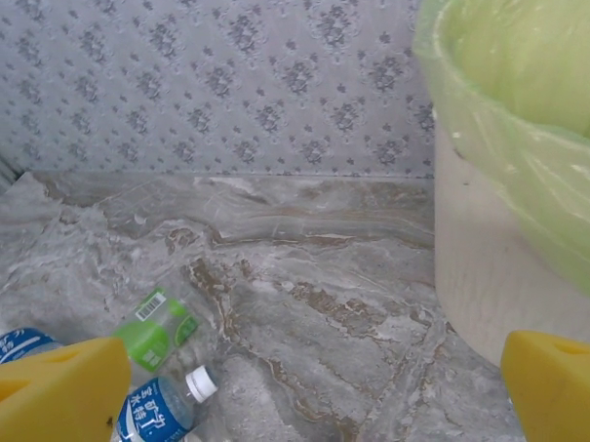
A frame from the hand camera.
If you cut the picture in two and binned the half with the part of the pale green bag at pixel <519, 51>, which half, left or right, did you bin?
right
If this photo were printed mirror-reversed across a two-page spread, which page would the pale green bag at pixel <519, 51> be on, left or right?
left
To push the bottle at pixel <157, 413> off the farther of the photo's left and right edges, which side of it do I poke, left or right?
left
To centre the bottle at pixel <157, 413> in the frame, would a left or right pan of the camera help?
left
